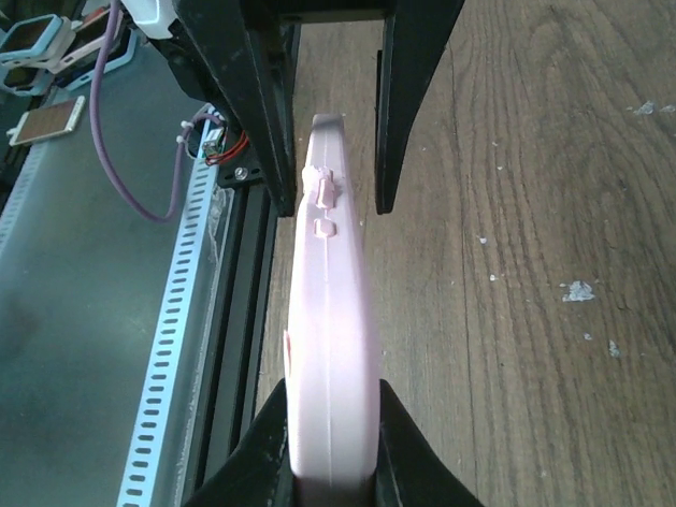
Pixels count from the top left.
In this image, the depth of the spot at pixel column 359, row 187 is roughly 408 mm.
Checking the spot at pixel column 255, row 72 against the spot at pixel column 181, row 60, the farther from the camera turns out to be the spot at pixel column 181, row 60.
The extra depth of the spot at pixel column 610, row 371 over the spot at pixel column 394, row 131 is 133 mm.
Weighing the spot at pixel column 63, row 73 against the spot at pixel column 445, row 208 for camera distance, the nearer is the spot at pixel column 445, row 208.
